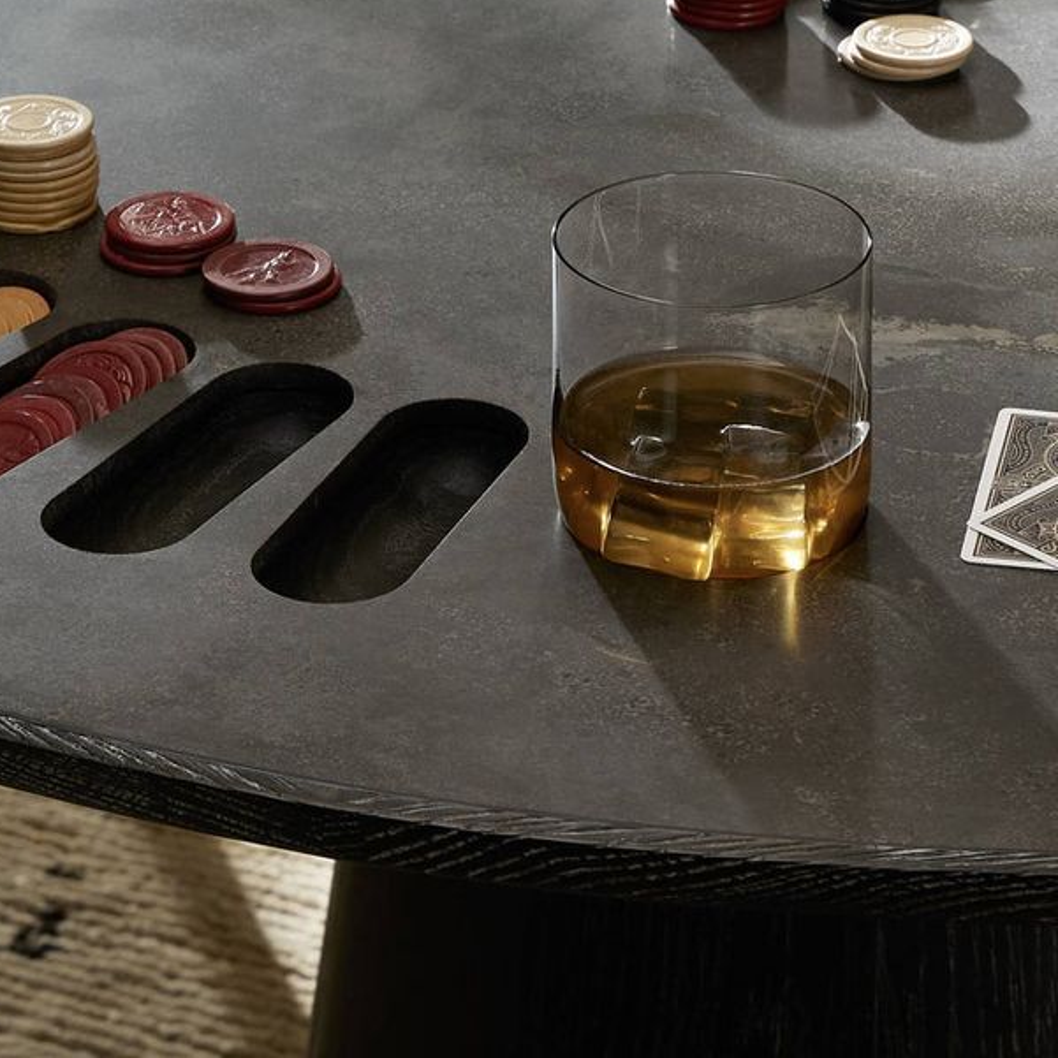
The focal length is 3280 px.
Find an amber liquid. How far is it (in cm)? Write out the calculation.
Position in the image: (710, 463)
Edges: (555, 456), (868, 474)
Size in the image = √((868 - 555)² + (474 - 456)²) = 314 px
True size ≈ 8.2 cm
Distance = focal length · true size / size in the image = 3280 · 8.2 / 314 = 85.7 cm
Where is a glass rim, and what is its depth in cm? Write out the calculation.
Position in the image: (708, 305)
Edges: (550, 238), (870, 245)
Size in the image = √((870 - 550)² + (245 - 238)²) = 320 px
True size ≈ 8.3 cm
Distance = focal length · true size / size in the image = 3280 · 8.3 / 320 = 85.1 cm
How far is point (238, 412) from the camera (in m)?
0.97
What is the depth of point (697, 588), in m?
0.86
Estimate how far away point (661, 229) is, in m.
0.93
